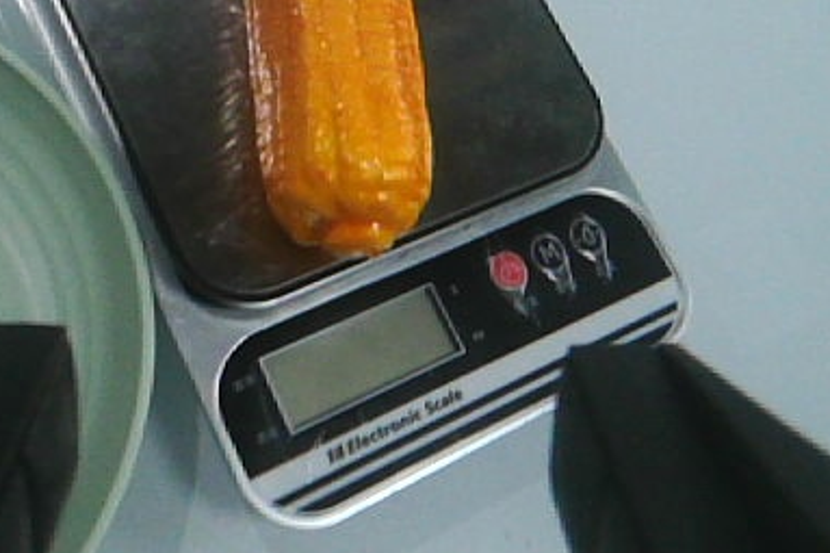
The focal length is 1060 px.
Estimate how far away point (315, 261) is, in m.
0.273
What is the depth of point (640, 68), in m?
0.376
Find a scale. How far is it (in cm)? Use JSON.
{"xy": [347, 378], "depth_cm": 27.7}
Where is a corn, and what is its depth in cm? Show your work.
Pixel: (343, 139)
Endpoints: (247, 19), (412, 5)
Apparent size = √((412 − 247)² + (19 − 5)²) = 166 px
Actual size ≈ 4.2 cm
Distance = focal length × actual size ÷ apparent size = 1060 × 4.2 ÷ 166 = 26.8 cm
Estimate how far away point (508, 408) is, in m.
0.287
